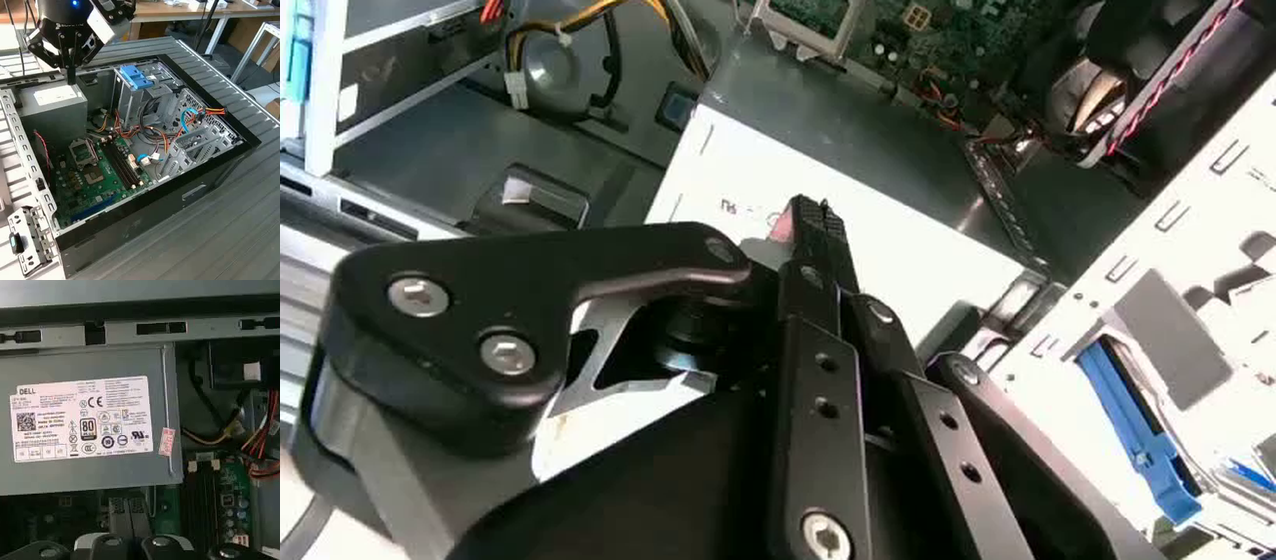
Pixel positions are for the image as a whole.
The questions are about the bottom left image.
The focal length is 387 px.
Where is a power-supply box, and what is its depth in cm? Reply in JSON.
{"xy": [63, 418], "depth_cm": 21.5}
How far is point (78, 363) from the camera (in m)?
0.216
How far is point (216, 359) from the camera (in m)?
0.219
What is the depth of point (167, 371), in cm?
21.7
